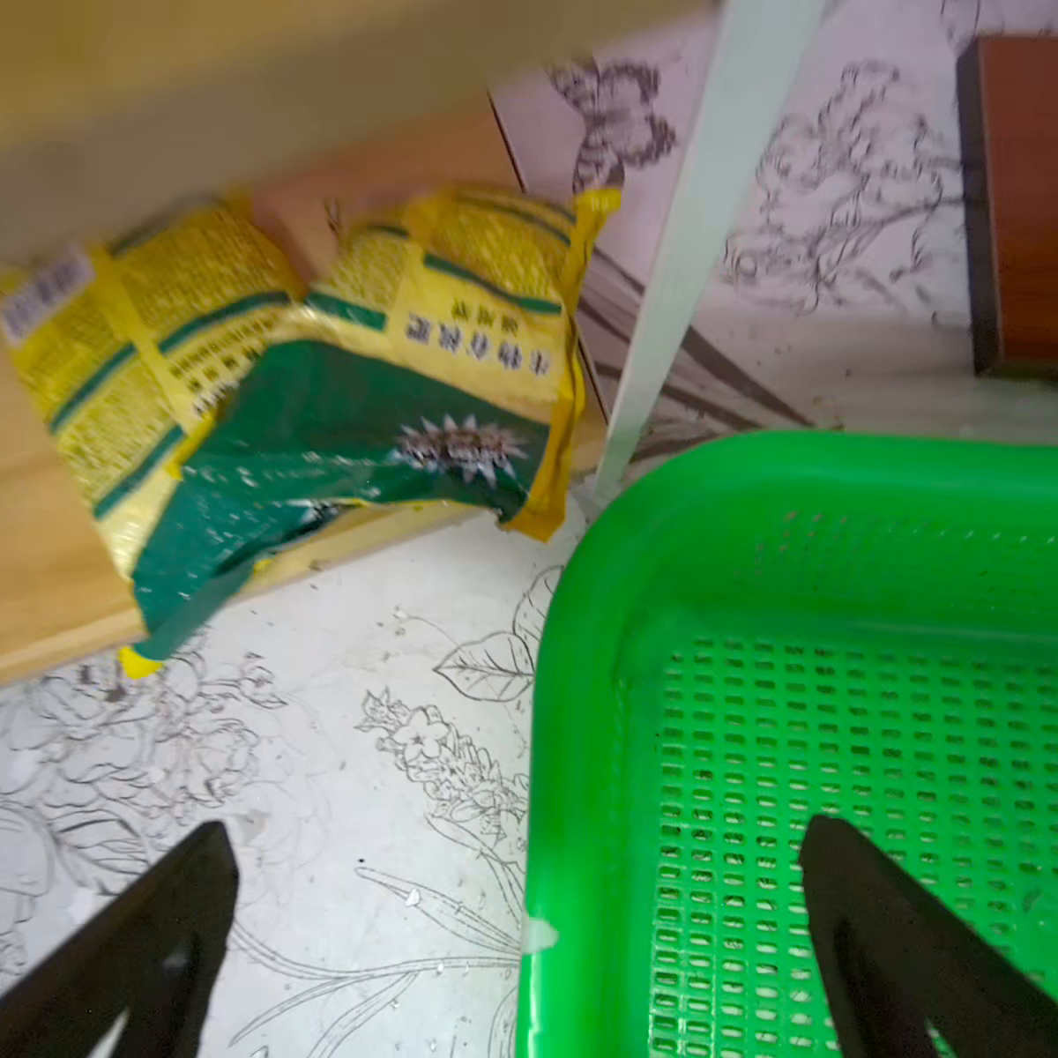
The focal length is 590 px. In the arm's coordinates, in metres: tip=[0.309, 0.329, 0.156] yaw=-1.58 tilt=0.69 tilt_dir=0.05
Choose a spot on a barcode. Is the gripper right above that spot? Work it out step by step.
Barcode: at (63, 277)
Where the gripper would land: (534, 796)
Offset right in the image ≈ -0.162 m
Offset up in the image ≈ 0.148 m
Image right, in the arm's axes = (cos(yaw), sin(yaw)) = (cos(-1.58), sin(-1.58)) = (-0.009, -1.000)
Image up, in the arm's axes = (-sin(yaw), cos(yaw)) = (1.000, -0.009)
Move = offset right * image right + offset up * image up = -0.162 * (-0.009, -1.000) + 0.148 * (1.000, -0.009) = (0.149, 0.161) m
Target = tip + move = (0.309, 0.329) + (0.149, 0.161) = (0.458, 0.490) m
Distance to move = sqrt(0.149^2 + 0.161^2) = 0.219 m
Lined up (within 0.02 m)? 0.219 >= 0.02, so no
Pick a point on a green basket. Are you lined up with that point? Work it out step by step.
Green basket: at (1044, 659)
Where the gripper would land: (534, 796)
Offset right in the image ≈ 0.195 m
Offset up in the image ≈ 0.033 m
Image right, in the arm's axes = (cos(yaw), sin(yaw)) = (cos(-1.58), sin(-1.58)) = (-0.009, -1.000)
Image up, in the arm's axes = (-sin(yaw), cos(yaw)) = (1.000, -0.009)
Move = offset right * image right + offset up * image up = 0.195 * (-0.009, -1.000) + 0.033 * (1.000, -0.009) = (0.031, -0.195) m
Target = tip + move = (0.309, 0.329) + (0.031, -0.195) = (0.340, 0.134) m
Distance to move = sqrt(0.031^2 + (-0.195)^2) = 0.197 m
Lined up (within 0.02 m)? 0.197 >= 0.02, so no
